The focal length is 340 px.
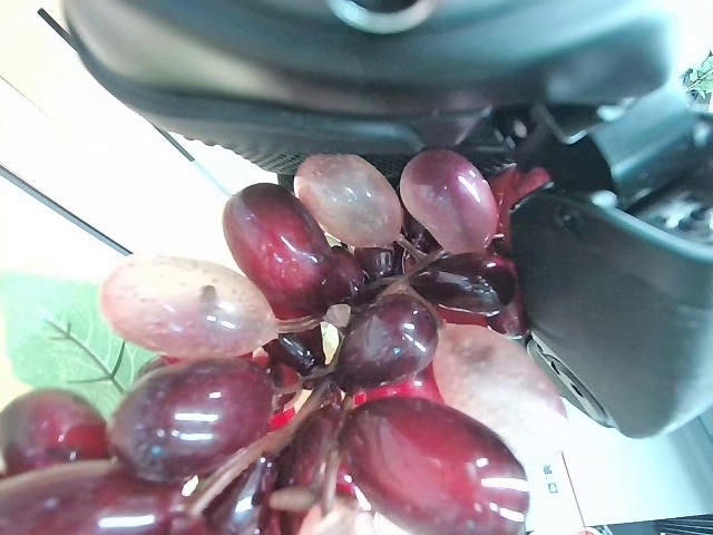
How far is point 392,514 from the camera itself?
0.064 meters

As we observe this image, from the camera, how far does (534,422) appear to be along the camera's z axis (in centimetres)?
7.5

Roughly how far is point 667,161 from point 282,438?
0.083m

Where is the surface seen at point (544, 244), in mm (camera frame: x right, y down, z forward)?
(33, -7, 66)

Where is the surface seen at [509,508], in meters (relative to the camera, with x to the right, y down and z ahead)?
(0.024, 0.041, 0.061)

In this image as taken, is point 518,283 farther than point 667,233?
Yes

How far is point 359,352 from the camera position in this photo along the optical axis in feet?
0.243

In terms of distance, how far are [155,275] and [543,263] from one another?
75 mm

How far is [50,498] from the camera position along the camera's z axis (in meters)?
0.050

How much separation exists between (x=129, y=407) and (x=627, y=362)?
88 millimetres

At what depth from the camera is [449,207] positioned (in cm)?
7.5

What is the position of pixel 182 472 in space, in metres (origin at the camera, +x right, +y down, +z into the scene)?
(-0.031, 0.032, 0.055)

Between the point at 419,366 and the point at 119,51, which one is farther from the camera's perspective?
the point at 419,366

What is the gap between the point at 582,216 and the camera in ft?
0.185

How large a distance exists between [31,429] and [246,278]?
4.4 cm

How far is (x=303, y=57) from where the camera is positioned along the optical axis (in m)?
0.045

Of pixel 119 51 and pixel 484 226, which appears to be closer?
pixel 119 51

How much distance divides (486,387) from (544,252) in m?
0.032

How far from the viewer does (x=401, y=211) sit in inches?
3.29

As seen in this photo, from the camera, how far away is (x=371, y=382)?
74mm
